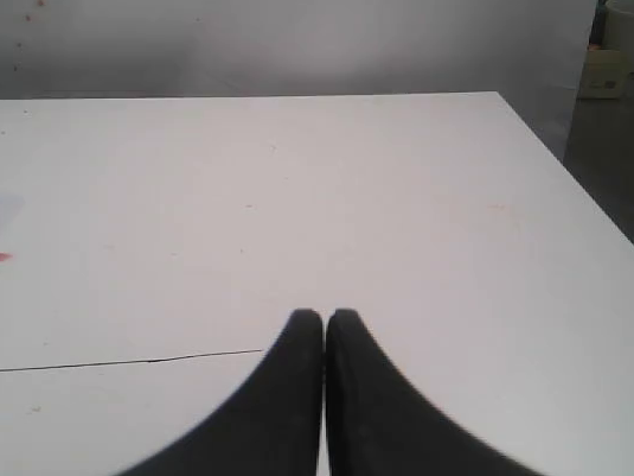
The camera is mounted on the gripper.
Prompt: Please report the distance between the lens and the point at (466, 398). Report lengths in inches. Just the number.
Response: 13.0

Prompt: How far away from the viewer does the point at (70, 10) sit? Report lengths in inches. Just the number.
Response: 26.0

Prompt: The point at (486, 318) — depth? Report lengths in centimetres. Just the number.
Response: 38.1

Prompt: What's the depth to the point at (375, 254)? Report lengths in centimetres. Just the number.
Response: 43.4

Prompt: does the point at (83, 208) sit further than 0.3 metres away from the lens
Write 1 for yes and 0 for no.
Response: 1

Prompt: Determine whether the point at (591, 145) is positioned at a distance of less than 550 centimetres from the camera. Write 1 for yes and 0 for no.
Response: 1

